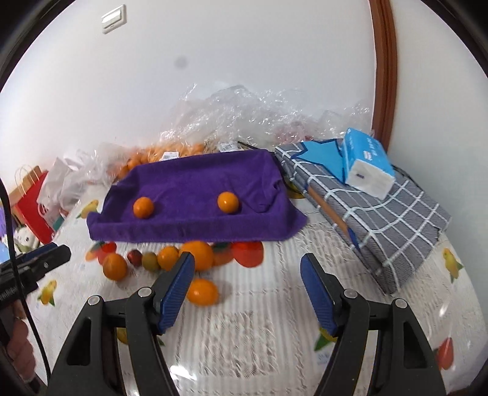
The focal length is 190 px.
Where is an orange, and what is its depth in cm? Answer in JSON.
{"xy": [200, 249], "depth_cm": 21.4}
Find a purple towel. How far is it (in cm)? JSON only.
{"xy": [183, 189], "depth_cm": 36.5}
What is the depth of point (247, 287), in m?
0.208
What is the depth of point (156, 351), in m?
0.043
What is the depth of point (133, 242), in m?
0.268
